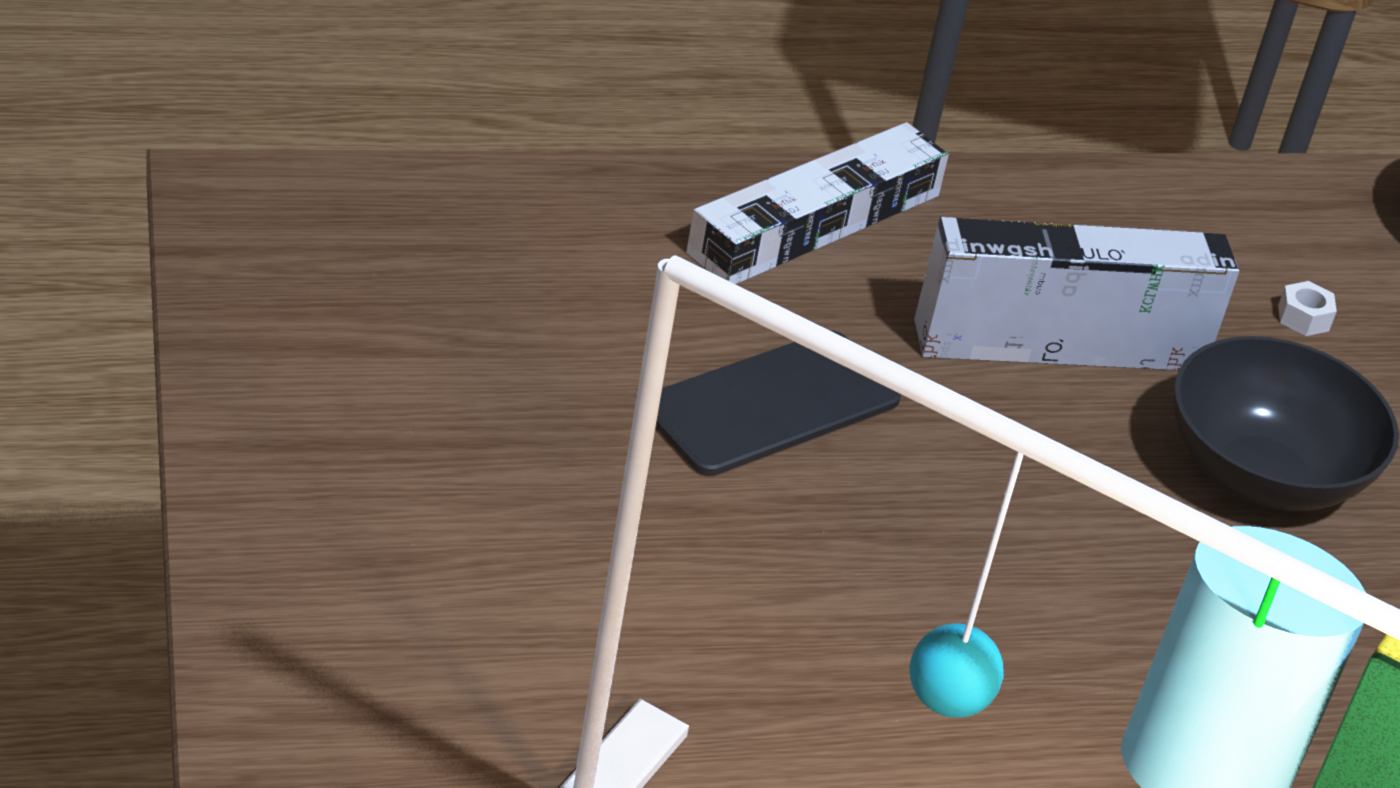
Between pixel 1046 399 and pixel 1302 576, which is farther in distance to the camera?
pixel 1046 399

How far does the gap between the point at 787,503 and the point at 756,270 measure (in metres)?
0.21

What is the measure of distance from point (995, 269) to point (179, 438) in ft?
1.61

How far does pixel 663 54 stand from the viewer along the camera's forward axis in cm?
318.9

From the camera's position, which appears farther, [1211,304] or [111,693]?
[111,693]

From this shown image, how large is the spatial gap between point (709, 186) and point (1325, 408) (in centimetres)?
42.1

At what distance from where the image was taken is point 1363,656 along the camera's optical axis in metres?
1.48

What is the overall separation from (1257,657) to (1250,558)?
0.05 m

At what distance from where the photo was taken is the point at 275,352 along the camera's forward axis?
1.55 meters

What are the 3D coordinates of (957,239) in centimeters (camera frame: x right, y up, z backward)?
(15.5, 9.3, -158.5)

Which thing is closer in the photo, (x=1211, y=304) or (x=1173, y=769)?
(x=1173, y=769)

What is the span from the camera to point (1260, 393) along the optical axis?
1618mm

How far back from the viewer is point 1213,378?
63.26 inches

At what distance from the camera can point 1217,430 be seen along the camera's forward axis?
63.18 inches

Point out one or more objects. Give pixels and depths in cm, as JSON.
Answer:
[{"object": "phone", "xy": [765, 406], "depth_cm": 156.0}, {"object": "mug", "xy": [1239, 675], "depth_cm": 103.2}]

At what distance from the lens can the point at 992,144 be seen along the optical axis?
3.14m

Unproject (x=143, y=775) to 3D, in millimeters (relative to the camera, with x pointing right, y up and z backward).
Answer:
(-475, -326, -2251)

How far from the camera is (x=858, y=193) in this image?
1.69 m
